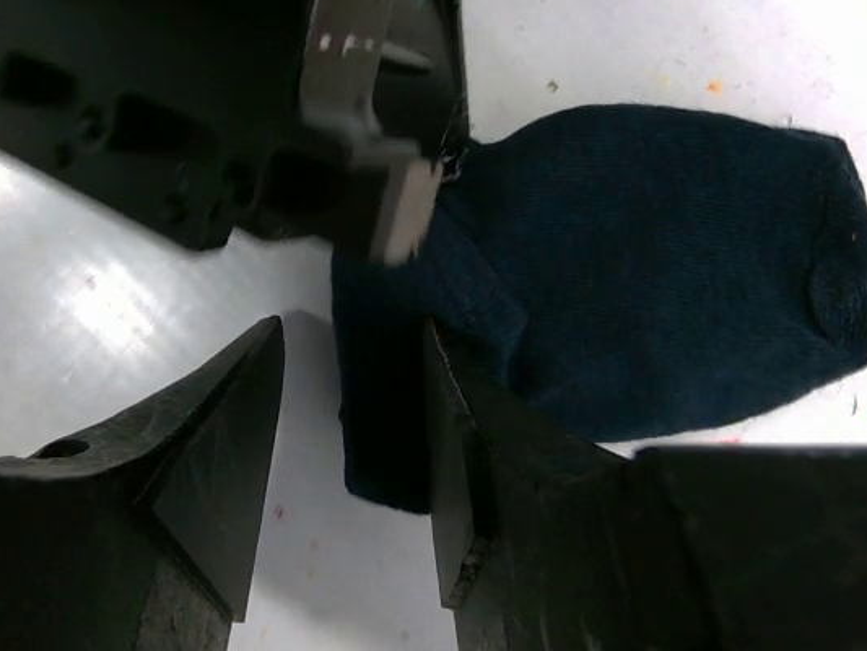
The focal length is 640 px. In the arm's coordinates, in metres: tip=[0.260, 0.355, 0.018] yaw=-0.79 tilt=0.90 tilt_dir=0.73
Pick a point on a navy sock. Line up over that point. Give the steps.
Navy sock: at (651, 261)
Spot straight below the gripper: (348, 336)
Error right in the image ≈ 0.071 m
Error up in the image ≈ 0.018 m
Image right, in the arm's axes = (cos(yaw), sin(yaw)) = (cos(-0.79), sin(-0.79)) = (0.704, -0.710)
Image up, in the arm's axes = (-sin(yaw), cos(yaw)) = (0.710, 0.704)
Move = error right · image right + error up · image up = 0.071 · (0.704, -0.710) + 0.018 · (0.710, 0.704) = (0.063, -0.038) m
New position = tip + move = (0.260, 0.355) + (0.063, -0.038) = (0.323, 0.317) m
Distance to move = √(0.063² + (-0.038)²) = 0.074 m
Lined up to begin with (within 0.02 m)? 0.074 ≥ 0.02, so no
